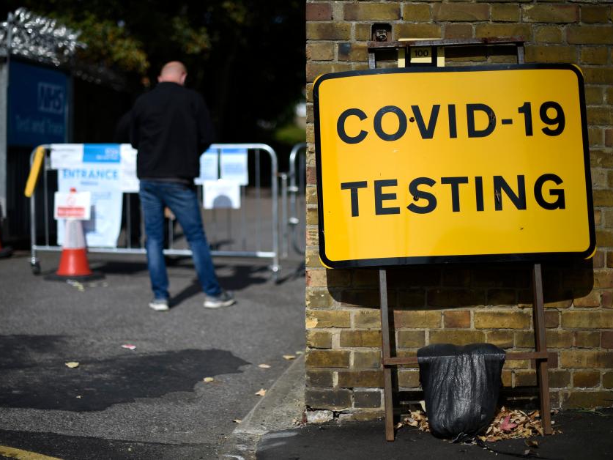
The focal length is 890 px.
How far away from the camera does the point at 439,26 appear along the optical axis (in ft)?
14.7

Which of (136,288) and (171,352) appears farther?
(136,288)

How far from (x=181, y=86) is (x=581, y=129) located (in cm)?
423

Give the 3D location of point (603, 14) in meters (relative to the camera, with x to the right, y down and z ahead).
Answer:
(1.50, -1.09, 4.53)

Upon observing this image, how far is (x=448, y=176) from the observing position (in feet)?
14.4

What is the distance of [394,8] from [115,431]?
8.47 feet

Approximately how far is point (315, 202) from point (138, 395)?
1.72 metres

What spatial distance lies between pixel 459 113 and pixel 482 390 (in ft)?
4.41

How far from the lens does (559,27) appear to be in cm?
452

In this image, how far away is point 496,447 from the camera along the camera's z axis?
422 centimetres

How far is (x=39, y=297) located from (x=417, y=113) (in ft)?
16.7

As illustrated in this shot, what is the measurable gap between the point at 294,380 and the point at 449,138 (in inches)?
75.2

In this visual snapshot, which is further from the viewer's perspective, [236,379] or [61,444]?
[236,379]

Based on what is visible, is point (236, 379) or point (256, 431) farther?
point (236, 379)

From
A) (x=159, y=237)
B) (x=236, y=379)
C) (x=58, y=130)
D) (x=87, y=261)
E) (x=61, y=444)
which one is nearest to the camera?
(x=61, y=444)

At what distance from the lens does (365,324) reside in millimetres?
4612

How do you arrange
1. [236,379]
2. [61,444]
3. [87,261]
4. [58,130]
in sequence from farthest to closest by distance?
[58,130] > [87,261] > [236,379] > [61,444]

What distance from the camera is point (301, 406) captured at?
4.93 meters

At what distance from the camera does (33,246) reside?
9776 millimetres

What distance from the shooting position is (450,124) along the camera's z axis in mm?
4400

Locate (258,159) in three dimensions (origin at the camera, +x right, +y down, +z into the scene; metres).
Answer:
(-0.55, -0.80, 10.13)

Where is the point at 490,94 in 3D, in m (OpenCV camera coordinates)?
(0.90, -0.67, 4.39)

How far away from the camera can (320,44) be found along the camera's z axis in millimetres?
4481
